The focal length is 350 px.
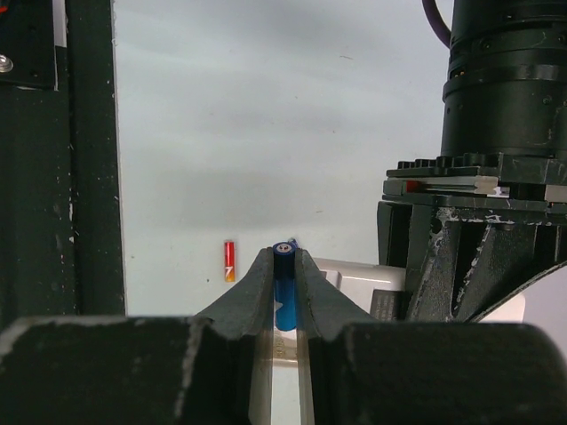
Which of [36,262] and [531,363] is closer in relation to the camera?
[531,363]

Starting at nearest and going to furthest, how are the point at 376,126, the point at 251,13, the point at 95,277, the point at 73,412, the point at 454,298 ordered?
the point at 73,412
the point at 454,298
the point at 95,277
the point at 251,13
the point at 376,126

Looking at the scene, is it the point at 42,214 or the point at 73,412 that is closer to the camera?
the point at 73,412

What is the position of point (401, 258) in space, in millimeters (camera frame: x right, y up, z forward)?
(69, -27, 202)

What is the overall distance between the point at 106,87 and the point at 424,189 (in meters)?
0.314

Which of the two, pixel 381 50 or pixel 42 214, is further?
pixel 381 50

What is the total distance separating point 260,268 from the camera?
115 millimetres

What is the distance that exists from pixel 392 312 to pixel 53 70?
0.338 meters

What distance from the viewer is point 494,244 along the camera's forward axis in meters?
0.149

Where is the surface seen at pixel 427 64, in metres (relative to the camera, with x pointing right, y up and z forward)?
(0.256, 0.262, 0.609)

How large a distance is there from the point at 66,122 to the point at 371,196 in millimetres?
380

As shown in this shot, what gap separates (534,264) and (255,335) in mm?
141

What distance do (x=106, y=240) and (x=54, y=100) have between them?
13.1 cm

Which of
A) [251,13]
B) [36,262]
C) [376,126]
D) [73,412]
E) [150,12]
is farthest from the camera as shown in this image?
[376,126]

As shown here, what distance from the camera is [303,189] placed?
1.454ft

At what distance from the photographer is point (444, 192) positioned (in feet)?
0.532

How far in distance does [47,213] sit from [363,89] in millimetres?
430

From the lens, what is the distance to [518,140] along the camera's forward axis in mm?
150

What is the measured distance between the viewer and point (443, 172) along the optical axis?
0.159 meters

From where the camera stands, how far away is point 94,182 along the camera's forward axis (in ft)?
1.077

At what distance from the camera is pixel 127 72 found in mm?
345

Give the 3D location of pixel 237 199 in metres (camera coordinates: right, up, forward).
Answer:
(-0.052, 0.015, 0.394)

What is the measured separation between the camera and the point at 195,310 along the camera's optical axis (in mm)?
357
